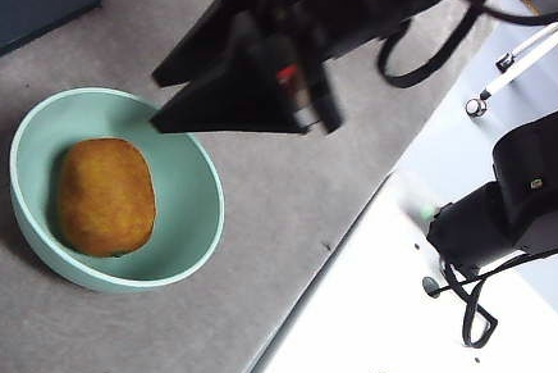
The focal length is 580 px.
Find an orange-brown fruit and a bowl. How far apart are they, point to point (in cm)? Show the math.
Orange-brown fruit: pixel (105, 182), depth ≈ 31.7 cm
Bowl: pixel (74, 116), depth ≈ 32.9 cm
Offset in the image plane ≈ 4.4 cm
Depth offset = 32.9 - 31.7 = 1.2 cm
Total distance = √(offset in the image plane² + depth offset²) = √(4.4² + 1.2²) = 4.6 cm
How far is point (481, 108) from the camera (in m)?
2.343
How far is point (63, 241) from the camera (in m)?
0.333
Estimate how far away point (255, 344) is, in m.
0.382
